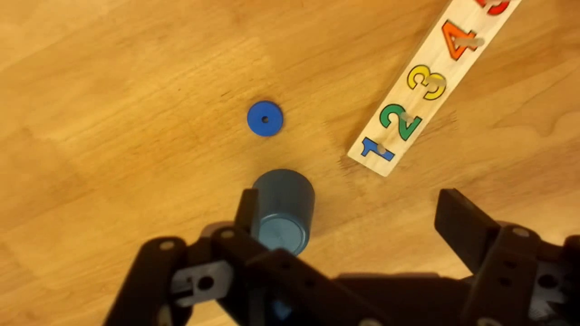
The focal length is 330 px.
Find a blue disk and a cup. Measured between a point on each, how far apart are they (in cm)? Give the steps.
Blue disk: pixel (257, 119), depth ~ 35.3 cm
Cup: pixel (287, 203), depth ~ 33.4 cm
Gap in the image plane ~ 9.4 cm
Depth gap = 35.3 - 33.4 = 1.9 cm
Total distance = sqrt(gap in the image plane**2 + depth gap**2) = sqrt(9.4**2 + 1.9**2) = 9.6 cm
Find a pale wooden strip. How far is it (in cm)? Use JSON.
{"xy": [421, 106], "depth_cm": 34.7}
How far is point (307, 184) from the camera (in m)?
0.376
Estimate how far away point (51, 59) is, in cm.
34.0
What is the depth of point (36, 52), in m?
0.339
